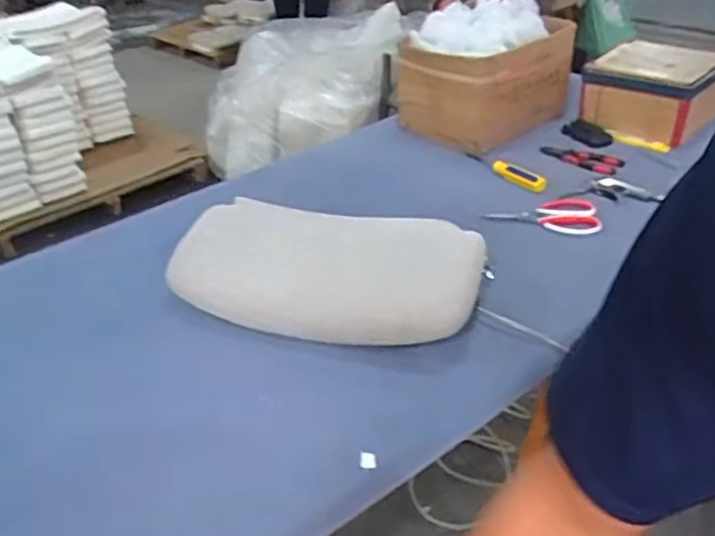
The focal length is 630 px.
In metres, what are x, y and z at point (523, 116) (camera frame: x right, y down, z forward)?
(0.338, -0.308, 1.312)

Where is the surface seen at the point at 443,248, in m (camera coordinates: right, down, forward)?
(0.118, -0.027, 0.885)

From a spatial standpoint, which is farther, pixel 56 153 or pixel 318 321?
pixel 56 153

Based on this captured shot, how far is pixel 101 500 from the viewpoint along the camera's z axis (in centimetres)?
66.4

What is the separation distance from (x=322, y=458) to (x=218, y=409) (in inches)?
5.87

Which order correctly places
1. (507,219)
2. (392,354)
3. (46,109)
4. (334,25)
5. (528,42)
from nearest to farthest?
(392,354), (507,219), (528,42), (46,109), (334,25)

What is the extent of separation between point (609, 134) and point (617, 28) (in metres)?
1.53

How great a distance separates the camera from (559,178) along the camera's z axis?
1.16 meters

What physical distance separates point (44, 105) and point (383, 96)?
132.4 centimetres

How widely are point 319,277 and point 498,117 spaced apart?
596 mm

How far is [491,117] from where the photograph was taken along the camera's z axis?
1255mm

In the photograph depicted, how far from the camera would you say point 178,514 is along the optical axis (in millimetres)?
664

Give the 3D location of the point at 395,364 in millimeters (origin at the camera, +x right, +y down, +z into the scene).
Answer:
(47, 122, 799)

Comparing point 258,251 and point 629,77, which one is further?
point 629,77

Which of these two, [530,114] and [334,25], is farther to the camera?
[334,25]

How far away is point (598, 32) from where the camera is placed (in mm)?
2483

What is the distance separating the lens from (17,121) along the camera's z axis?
242.4cm

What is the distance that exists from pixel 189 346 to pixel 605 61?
988 millimetres

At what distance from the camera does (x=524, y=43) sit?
1224 millimetres

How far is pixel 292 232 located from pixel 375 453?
352mm

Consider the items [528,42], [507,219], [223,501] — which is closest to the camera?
[223,501]

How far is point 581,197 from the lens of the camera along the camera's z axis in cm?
110.0

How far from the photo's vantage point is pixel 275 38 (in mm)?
2659
